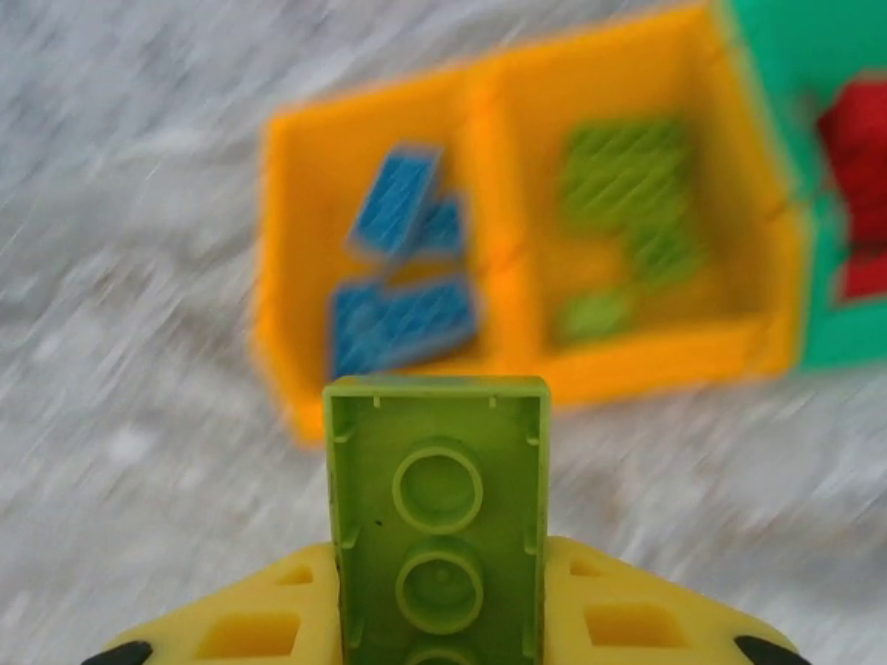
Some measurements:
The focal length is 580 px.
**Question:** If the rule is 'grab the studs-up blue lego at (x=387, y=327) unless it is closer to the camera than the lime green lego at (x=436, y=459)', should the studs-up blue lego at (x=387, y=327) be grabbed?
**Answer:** yes

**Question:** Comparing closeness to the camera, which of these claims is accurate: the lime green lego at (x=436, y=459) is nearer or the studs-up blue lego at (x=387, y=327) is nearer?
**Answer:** the lime green lego is nearer

